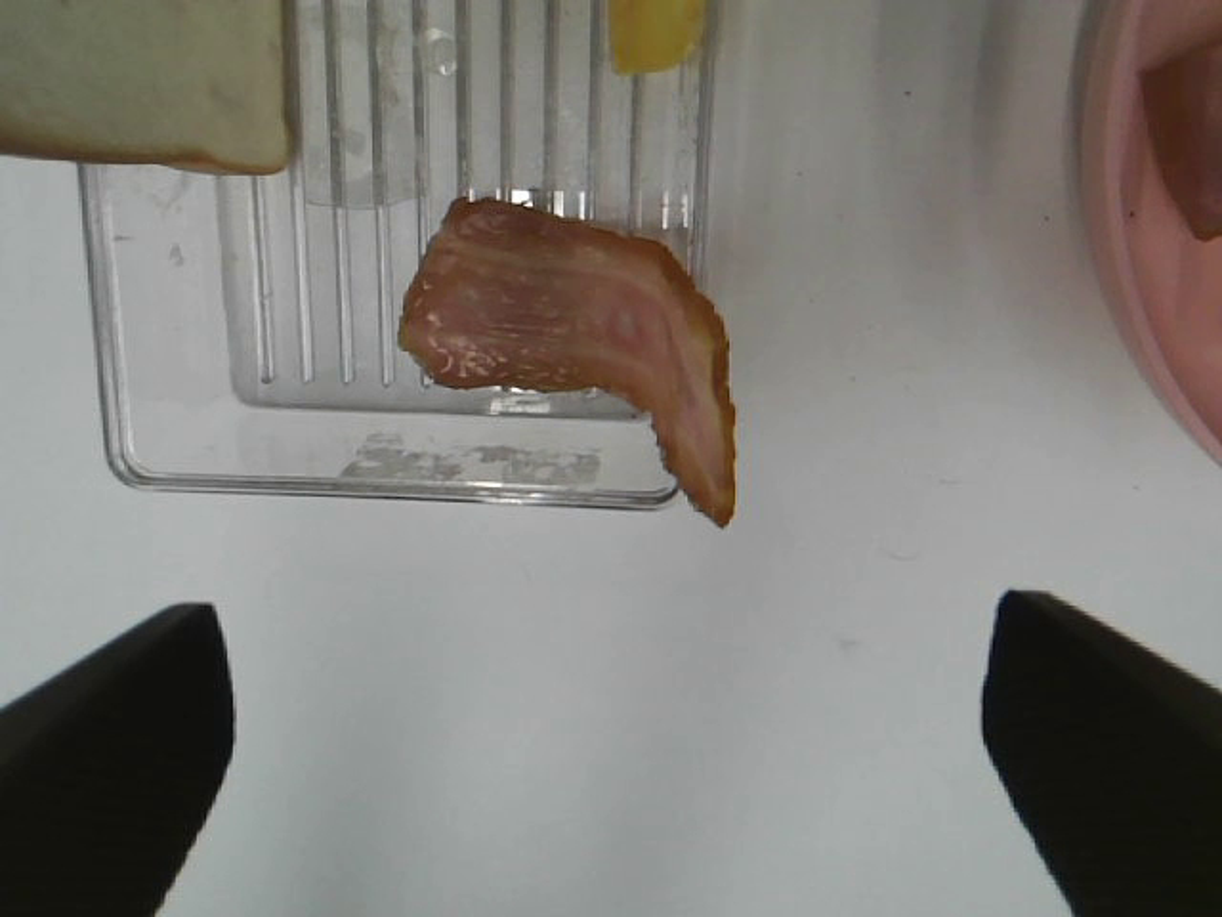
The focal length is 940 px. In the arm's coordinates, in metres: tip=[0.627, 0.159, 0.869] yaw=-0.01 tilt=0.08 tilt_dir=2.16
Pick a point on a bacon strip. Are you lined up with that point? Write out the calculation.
Bacon strip: at (575, 335)
Where the gripper would land: (622, 397)
Gap right in the image ≈ -0.013 m
Gap up in the image ≈ 0.015 m
Image right, in the arm's axes = (cos(yaw), sin(yaw)) = (cos(-0.01), sin(-0.01)) = (1.000, -0.010)
Image up, in the arm's axes = (-sin(yaw), cos(yaw)) = (0.010, 1.000)
Move = gap right · image right + gap up · image up = -0.013 · (1.000, -0.010) + 0.015 · (0.010, 1.000) = (-0.013, 0.015) m
New position = tip + move = (0.627, 0.159) + (-0.013, 0.015) = (0.614, 0.174) m
Length of the move = √((-0.013)² + 0.015²) = 0.01985 m
Lined up (within 0.02 m)? 0.01985 < 0.02, so yes
